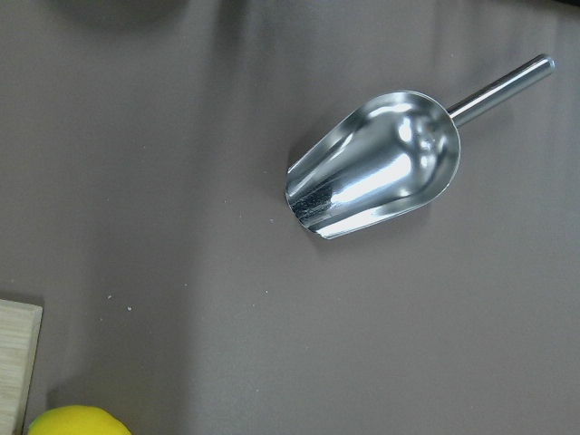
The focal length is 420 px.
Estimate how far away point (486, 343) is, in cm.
39.3
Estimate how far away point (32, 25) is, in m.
0.36
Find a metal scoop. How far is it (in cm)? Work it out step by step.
Position in the image: (377, 177)
Opposite edges: (391, 93), (452, 177)
Span in pixels = √((452 - 391)² + (177 - 93)²) = 104 px
Actual span ≈ 8.6 cm
Depth = focal length · actual span / span in pixels = 420 · 8.6 / 104 = 34.7 cm
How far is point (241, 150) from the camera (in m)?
0.37
